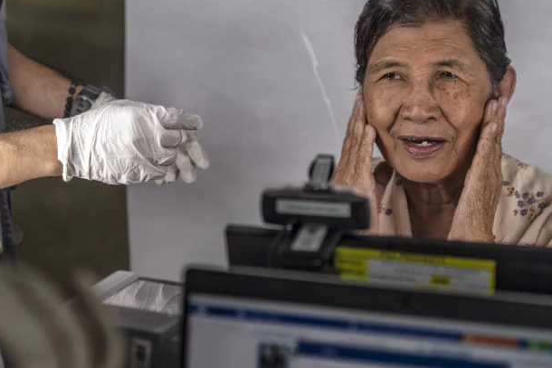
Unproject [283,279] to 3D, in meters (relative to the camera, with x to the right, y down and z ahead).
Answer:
(0.01, 0.09, 1.06)

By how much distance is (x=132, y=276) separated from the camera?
1.63m

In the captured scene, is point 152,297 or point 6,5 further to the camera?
point 6,5

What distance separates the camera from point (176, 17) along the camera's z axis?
2.14 m

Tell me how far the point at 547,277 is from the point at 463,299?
8.3 inches

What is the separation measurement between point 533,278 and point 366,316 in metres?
0.24

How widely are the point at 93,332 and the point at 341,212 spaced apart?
391 millimetres

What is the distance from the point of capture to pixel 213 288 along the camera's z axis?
42.5 inches

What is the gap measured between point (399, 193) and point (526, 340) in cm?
110

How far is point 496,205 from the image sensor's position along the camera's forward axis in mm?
2063

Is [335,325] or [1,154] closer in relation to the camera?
[335,325]

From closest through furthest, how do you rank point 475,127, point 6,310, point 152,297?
point 6,310
point 152,297
point 475,127

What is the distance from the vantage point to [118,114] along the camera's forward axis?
209 cm

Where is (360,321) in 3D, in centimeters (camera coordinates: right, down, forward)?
(8, 13, 105)

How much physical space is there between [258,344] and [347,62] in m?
1.08

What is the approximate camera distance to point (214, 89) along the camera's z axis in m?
2.15

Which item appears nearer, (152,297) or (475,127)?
(152,297)

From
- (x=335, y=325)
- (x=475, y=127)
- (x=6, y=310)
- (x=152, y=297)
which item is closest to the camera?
(x=6, y=310)

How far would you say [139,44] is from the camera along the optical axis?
2.17m

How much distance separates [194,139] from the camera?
215cm

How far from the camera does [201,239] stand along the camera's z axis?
7.33ft

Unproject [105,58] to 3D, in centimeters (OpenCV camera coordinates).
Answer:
(-33, -24, 220)

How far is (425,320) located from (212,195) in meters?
1.21
